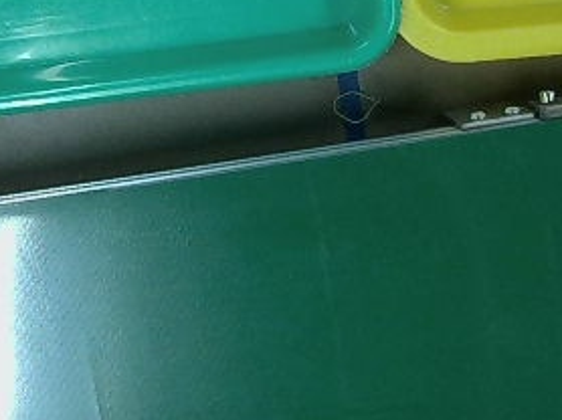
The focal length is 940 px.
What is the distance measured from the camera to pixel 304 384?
0.419 m

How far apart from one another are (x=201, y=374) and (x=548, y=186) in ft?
0.563

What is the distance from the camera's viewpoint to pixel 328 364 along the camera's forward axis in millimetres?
417

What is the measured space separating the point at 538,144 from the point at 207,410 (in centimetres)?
18.5

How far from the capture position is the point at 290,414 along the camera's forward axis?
0.422 metres

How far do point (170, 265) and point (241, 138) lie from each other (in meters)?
0.087

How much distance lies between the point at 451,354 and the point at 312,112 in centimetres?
13.6

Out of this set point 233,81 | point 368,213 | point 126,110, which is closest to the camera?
point 368,213

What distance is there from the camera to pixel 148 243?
1.347 ft

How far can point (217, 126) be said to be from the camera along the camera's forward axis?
0.468 metres

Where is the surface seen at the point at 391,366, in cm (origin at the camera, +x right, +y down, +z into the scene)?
(4.8, 6.8, 41.5)

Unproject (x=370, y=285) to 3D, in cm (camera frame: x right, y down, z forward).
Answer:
(3.9, 3.3, 40.9)

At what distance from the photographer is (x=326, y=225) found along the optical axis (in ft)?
1.327

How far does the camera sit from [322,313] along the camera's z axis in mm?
413

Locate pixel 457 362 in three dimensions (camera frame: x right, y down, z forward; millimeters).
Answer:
(77, 67, 413)

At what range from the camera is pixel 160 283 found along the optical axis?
1.359ft

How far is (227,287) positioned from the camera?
0.413m

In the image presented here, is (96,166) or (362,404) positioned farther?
(96,166)

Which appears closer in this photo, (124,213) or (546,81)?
(124,213)

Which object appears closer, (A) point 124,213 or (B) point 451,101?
(A) point 124,213

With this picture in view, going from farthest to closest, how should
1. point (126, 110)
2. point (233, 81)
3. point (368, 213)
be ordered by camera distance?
point (126, 110), point (233, 81), point (368, 213)

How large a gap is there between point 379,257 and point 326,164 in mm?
46
